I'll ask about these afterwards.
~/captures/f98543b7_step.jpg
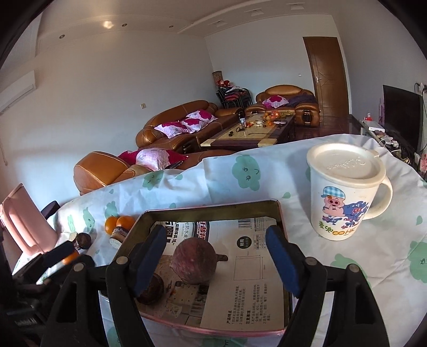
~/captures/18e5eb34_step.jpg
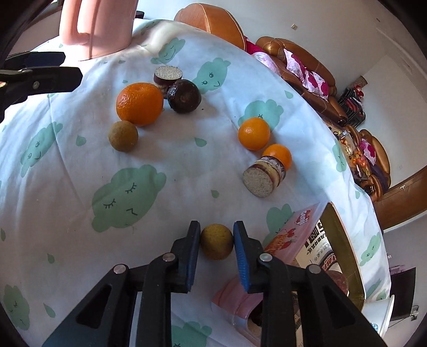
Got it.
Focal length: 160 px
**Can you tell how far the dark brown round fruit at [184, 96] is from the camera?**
It's 0.5 feet away.

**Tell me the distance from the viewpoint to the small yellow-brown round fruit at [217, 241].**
Approximately 0.4 feet.

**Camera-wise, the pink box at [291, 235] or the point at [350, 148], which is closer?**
It looks like the pink box at [291, 235] is nearer.

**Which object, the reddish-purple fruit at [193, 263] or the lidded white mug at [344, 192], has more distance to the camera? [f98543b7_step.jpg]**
The reddish-purple fruit, by depth.

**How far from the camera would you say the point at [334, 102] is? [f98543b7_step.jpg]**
It's roughly 9.3 feet from the lens.

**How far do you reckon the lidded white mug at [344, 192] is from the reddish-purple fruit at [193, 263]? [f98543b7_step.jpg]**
Just about 0.5 feet.

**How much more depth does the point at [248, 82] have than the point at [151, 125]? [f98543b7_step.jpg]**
Close to 3.9 feet.

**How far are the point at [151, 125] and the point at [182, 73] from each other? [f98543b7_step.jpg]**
Close to 5.6 feet.

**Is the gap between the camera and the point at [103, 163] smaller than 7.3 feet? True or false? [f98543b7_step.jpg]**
True

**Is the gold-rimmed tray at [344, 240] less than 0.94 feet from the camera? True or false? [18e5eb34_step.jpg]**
True

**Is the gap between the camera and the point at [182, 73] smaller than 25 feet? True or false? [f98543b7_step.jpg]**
True

